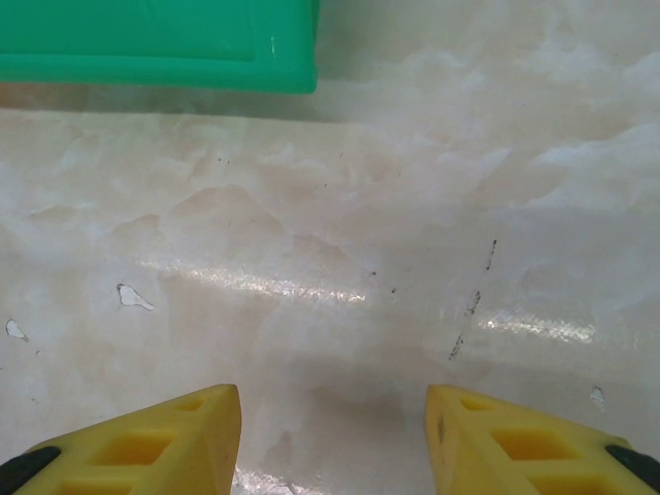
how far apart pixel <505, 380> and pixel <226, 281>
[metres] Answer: 0.094 m
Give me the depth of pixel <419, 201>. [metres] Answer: 0.128 m
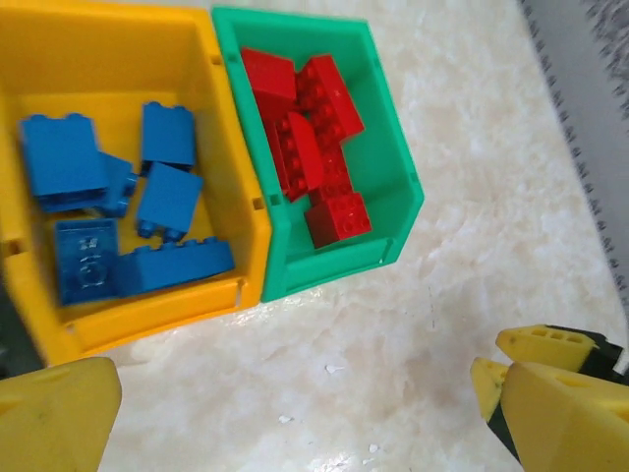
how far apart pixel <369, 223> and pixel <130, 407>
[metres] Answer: 0.204 m
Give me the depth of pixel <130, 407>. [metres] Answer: 0.238 m
